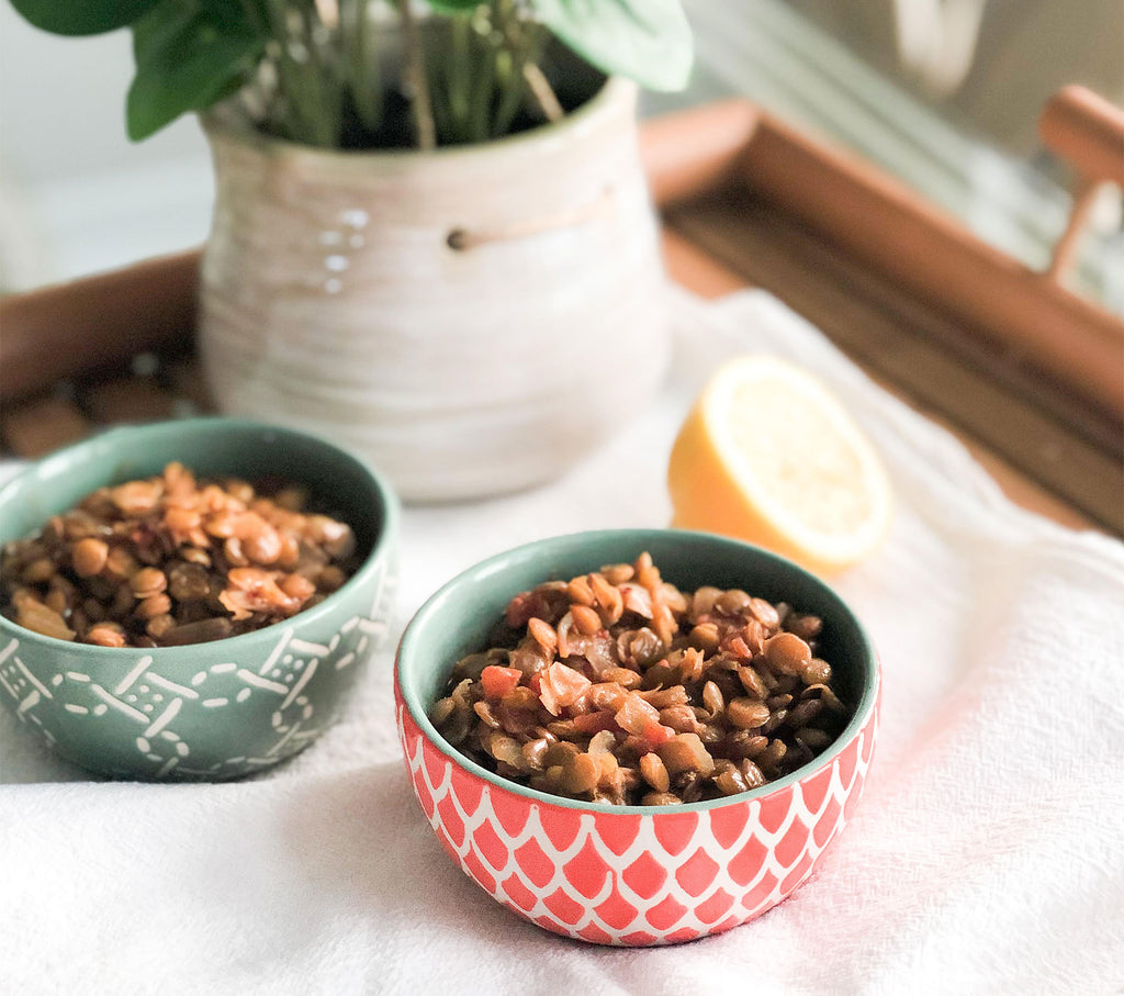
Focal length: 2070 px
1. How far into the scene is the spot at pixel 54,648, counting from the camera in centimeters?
about 52.6 cm
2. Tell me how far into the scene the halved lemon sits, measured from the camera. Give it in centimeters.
about 63.2 cm
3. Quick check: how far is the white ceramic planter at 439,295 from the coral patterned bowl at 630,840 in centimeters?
about 21.4 cm
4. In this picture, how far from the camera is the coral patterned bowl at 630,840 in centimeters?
about 47.9 cm
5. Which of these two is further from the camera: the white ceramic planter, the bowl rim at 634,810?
the white ceramic planter
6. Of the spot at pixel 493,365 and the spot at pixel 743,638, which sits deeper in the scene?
the spot at pixel 493,365
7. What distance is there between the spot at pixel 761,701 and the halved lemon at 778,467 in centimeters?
about 13.6 cm
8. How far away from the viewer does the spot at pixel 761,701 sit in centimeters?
about 51.1 cm
